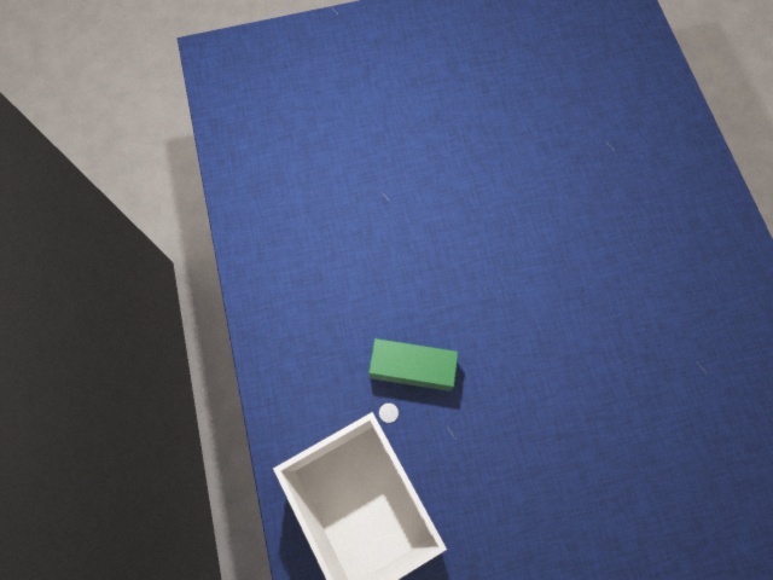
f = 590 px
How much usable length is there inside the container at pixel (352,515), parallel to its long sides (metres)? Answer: 0.155m.
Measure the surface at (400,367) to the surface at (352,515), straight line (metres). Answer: 0.196m.
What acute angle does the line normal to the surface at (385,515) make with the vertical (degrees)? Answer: 0 deg.
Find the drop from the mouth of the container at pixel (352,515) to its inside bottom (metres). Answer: 0.111m.
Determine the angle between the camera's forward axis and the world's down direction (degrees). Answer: 17 deg.
